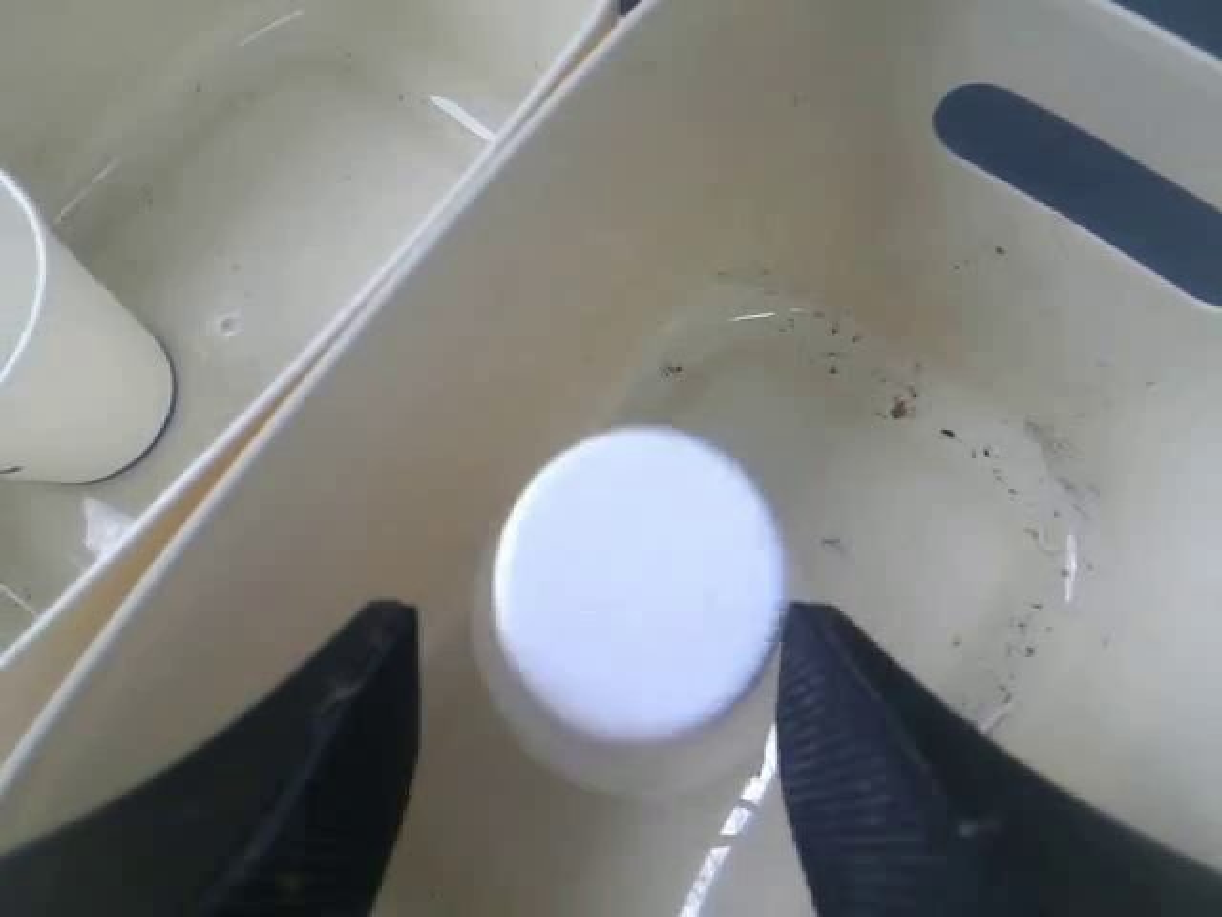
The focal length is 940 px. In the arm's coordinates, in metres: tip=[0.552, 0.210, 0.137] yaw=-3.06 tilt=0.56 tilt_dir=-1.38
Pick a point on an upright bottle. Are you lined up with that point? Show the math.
Upright bottle: pixel (634, 595)
Going straight down, the gripper lands at: (604, 667)
Offset right in the image ≈ 0.004 m
Offset up in the image ≈ 0.009 m
Image right, in the arm's axes = (cos(yaw), sin(yaw)) = (cos(-3.06), sin(-3.06)) = (-0.997, -0.082)
Image up, in the arm's axes = (-sin(yaw), cos(yaw)) = (0.082, -0.997)
Move = offset right × image right + offset up × image up = 0.004 × (-0.997, -0.082) + 0.009 × (0.082, -0.997) = (-0.003, -0.009) m
Target = tip + move = (0.552, 0.210) + (-0.003, -0.009) = (0.549, 0.201) m
Distance to move = √((-0.003)² + (-0.009)²) = 0.009 m
Lined up (within 0.02 m)? 0.009 < 0.02, so yes
